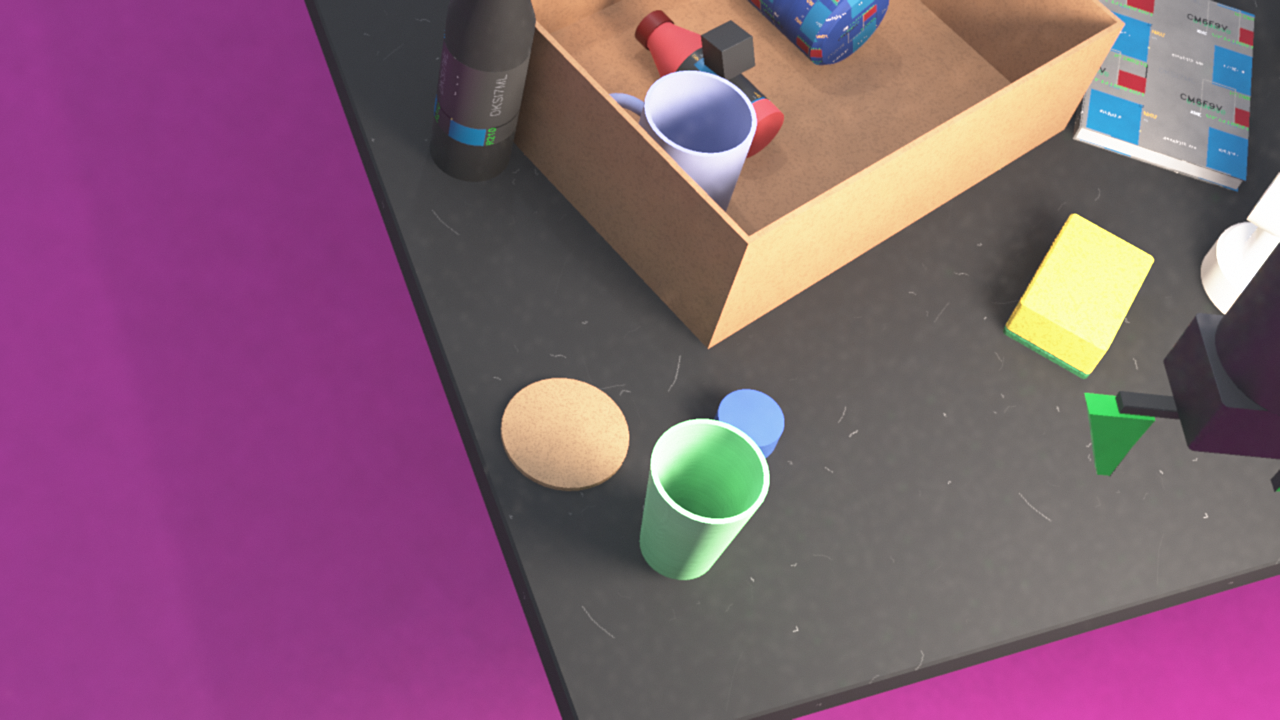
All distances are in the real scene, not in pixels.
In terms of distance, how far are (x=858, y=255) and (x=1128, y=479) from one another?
0.832ft

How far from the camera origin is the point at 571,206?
4.100ft

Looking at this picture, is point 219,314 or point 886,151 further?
point 219,314

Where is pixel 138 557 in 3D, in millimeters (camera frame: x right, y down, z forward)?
(-507, 199, 1723)

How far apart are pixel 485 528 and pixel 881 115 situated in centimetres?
69.0

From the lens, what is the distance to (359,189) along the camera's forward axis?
2042 millimetres

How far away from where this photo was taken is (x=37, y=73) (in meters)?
2.05

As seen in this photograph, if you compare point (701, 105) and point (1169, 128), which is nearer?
point (701, 105)

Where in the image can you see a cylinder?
[753,417]

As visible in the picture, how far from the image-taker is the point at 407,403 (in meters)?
1.89

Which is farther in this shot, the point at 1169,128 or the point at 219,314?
the point at 219,314

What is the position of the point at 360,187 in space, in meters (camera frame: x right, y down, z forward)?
(-0.335, -0.207, 2.044)

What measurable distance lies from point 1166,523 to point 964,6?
1.551 ft

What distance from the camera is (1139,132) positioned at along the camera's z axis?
4.552 feet

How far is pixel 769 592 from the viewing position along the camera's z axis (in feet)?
3.60

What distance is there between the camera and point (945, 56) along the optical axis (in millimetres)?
1413

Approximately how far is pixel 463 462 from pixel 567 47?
2.115 feet

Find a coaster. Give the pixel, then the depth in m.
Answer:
(564, 434), 1.132 m

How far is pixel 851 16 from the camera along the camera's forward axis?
1328 mm
